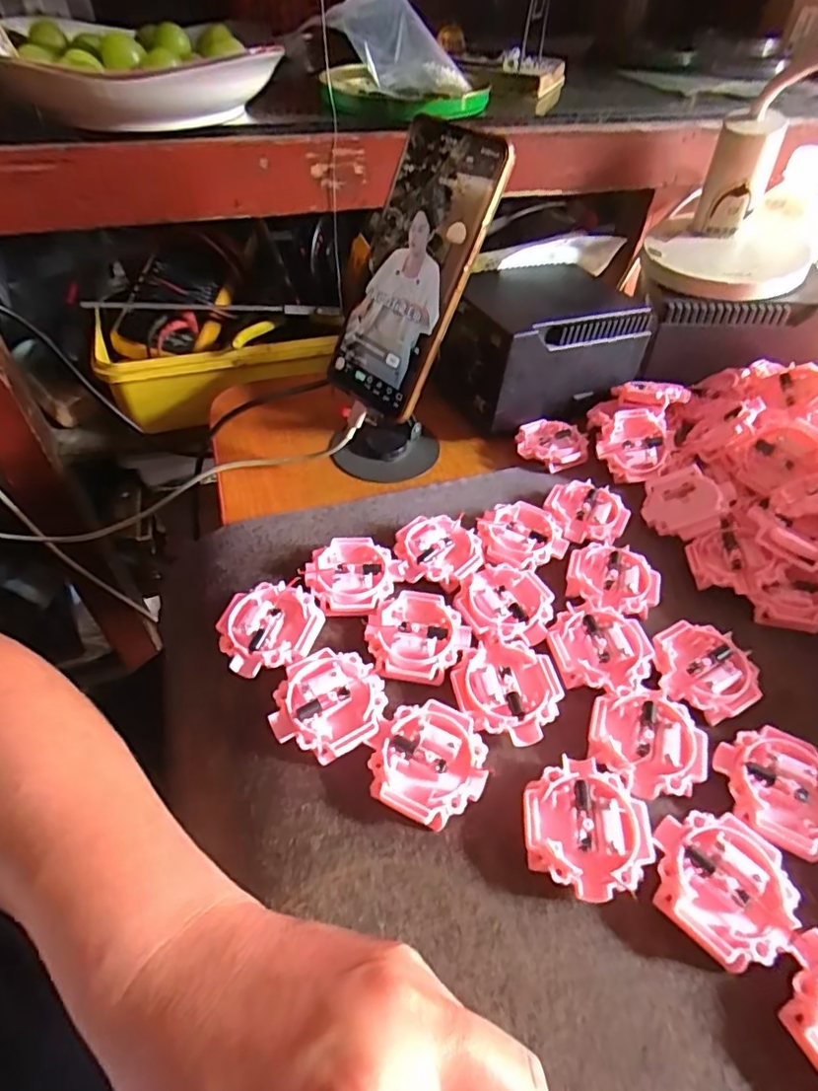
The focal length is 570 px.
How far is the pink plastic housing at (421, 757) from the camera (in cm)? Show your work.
Edges: (372, 739), (478, 800)
Physical span across the view ~ 5.7 cm
Span in the image = sqrt((478 - 372)**2 + (800 - 739)**2) = 122 px
Distance = focal length * physical span / span in the image = 570 * 5.7 / 122 = 26.6 cm
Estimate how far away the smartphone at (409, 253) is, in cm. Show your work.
Edges: (470, 127), (358, 402)
Physical span across the view ~ 18.5 cm
Span in the image = sqrt((470 - 358)**2 + (402 - 127)**2) = 297 px
Distance = focal length * physical span / span in the image = 570 * 18.5 / 297 = 35.5 cm
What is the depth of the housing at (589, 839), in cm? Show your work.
Edges: (589, 759), (589, 904)
Physical span across the view ~ 6.3 cm
Span in the image = 904 - 759 = 145 px
Distance = focal length * physical span / span in the image = 570 * 6.3 / 145 = 24.8 cm
